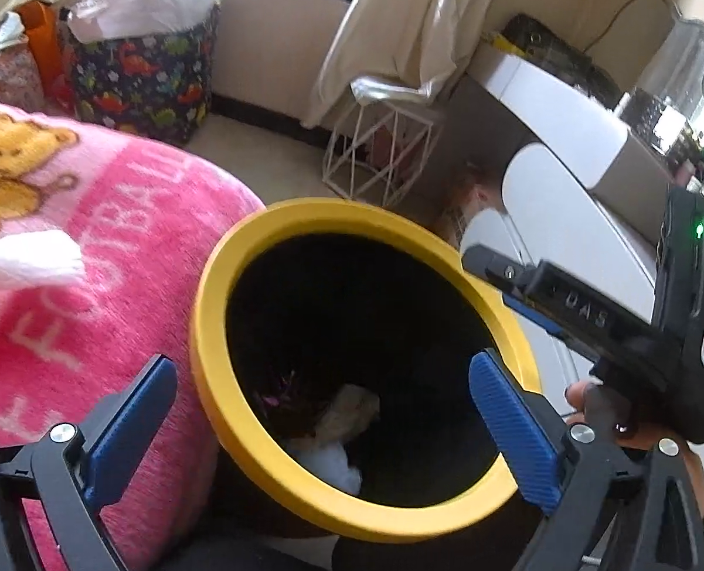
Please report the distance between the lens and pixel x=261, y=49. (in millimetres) Looks like 1145 mm.
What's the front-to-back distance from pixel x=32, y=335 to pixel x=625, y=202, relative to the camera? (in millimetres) That's about 380 mm.
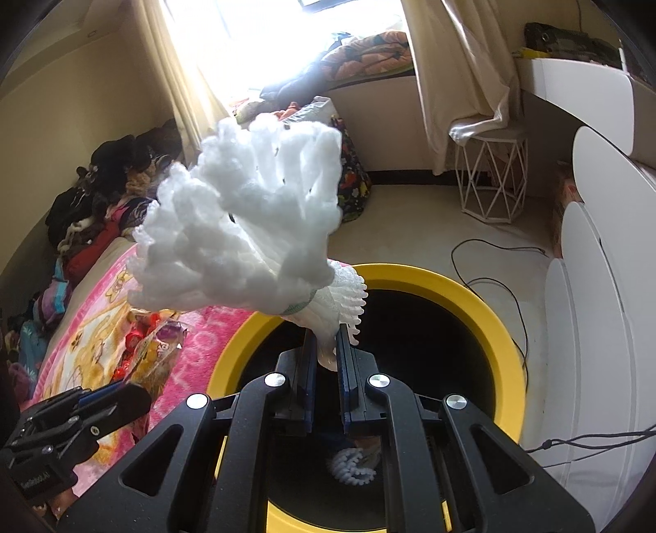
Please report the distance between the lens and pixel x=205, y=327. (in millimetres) Looks like 321 mm.
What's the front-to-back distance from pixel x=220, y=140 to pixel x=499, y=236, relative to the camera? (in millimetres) That's about 807 mm.
